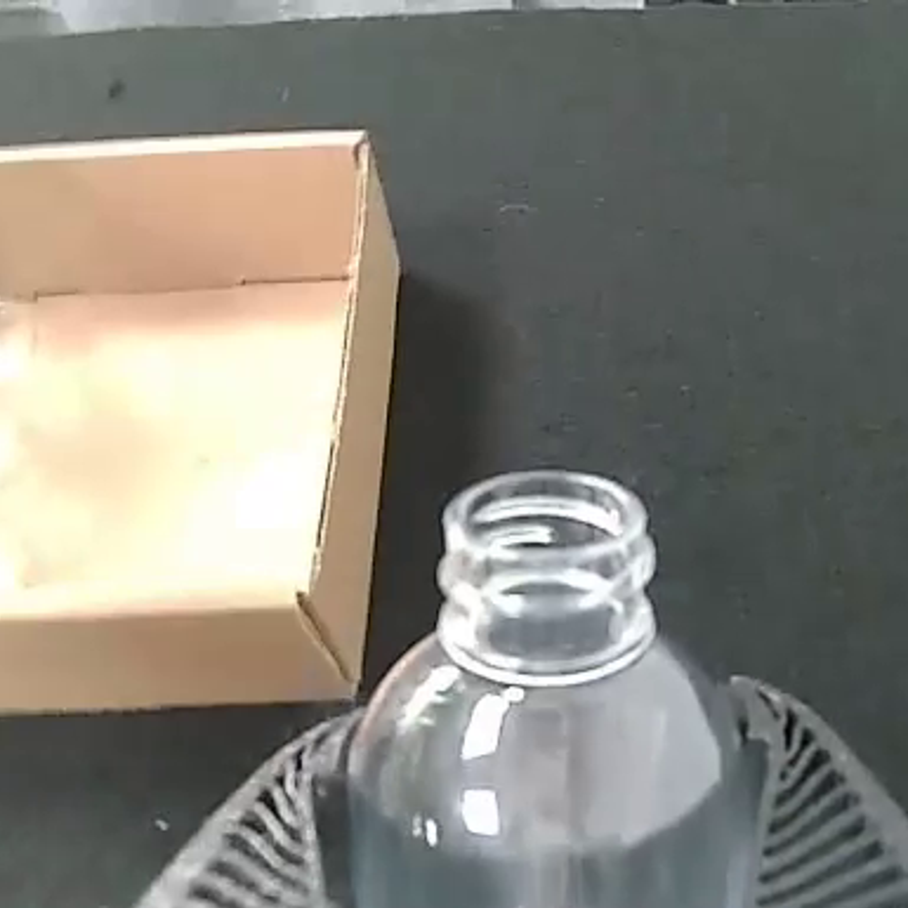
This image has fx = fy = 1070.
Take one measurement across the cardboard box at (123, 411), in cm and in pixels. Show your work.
Actual size ≈ 15.1 cm
Edge pixels: (123, 142), (123, 706)
Size in the image = 706 - 142 = 564 px
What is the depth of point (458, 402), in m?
0.295
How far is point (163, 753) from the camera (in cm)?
25.6
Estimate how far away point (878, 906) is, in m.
0.088
